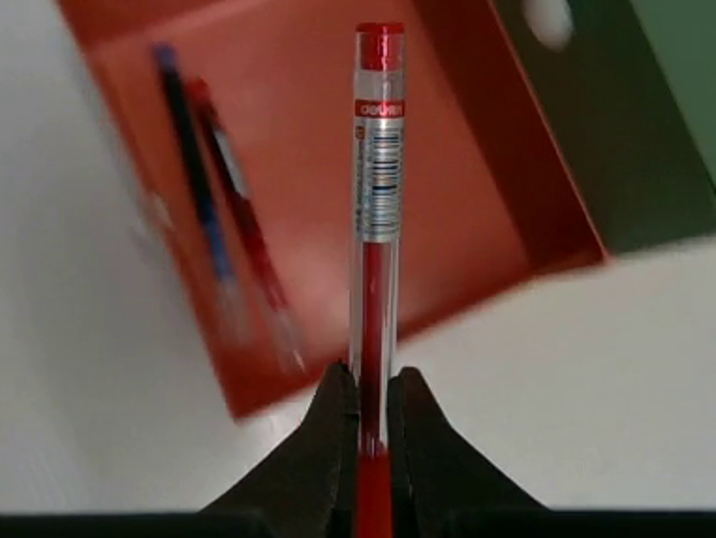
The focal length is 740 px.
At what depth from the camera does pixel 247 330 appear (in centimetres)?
33.6

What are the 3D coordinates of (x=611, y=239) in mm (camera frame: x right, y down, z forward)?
(98, -11, 283)

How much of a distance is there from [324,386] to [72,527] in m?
0.098

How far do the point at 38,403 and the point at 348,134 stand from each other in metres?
0.205

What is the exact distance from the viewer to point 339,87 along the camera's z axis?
0.356 meters

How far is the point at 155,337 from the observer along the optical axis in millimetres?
391

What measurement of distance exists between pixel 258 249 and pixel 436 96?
114 mm

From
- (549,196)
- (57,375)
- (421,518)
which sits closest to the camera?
(421,518)

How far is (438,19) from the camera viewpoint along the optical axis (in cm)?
35.3

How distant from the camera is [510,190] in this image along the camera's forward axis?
14.05 inches

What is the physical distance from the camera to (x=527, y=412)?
1.411ft

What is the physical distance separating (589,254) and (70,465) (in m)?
0.271

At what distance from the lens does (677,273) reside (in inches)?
18.37

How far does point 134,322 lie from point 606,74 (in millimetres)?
263

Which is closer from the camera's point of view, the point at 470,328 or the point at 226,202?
the point at 226,202

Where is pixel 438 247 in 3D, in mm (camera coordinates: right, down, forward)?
(39, -10, 354)

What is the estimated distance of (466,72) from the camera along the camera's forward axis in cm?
35.1

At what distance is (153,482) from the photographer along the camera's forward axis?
14.99 inches

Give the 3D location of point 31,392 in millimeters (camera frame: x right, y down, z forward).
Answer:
(-163, 62, 375)

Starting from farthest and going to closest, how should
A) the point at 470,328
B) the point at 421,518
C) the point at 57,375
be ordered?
the point at 470,328
the point at 57,375
the point at 421,518

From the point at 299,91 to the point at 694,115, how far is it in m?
0.188

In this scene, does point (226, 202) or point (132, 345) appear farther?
point (132, 345)

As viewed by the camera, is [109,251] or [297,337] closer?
[297,337]
